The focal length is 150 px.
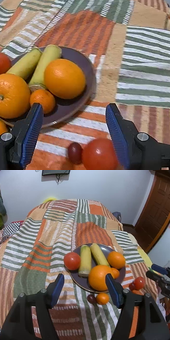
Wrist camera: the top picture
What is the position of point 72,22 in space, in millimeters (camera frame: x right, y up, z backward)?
(-33, 165, -386)

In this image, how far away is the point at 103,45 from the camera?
1.035 feet

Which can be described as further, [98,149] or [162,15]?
[162,15]

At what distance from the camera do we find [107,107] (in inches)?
4.53

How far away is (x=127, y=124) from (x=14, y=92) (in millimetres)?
153

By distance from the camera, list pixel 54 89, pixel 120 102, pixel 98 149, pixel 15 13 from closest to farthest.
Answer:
1. pixel 98 149
2. pixel 54 89
3. pixel 120 102
4. pixel 15 13

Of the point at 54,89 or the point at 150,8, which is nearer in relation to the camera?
the point at 54,89

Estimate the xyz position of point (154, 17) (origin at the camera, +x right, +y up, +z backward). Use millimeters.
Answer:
(224, 207, -423)

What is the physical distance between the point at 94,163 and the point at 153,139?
10.1 cm

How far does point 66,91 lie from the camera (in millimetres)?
209

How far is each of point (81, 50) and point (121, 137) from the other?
0.256 metres

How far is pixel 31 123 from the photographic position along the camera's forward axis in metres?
0.091

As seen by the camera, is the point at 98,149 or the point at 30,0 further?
the point at 30,0

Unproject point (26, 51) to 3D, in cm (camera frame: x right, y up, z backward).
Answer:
(-13.4, 7.4, -33.0)

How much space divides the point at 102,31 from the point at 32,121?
31.6cm

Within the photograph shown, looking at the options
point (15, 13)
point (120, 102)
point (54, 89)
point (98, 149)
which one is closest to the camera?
point (98, 149)

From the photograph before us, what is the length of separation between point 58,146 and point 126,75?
0.164 m

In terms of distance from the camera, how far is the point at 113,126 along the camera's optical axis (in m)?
0.099

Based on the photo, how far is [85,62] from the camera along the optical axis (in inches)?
10.93

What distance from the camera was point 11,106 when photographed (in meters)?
0.188

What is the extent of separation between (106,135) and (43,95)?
0.105m

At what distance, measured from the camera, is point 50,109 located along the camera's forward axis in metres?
0.214

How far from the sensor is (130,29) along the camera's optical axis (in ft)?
1.144
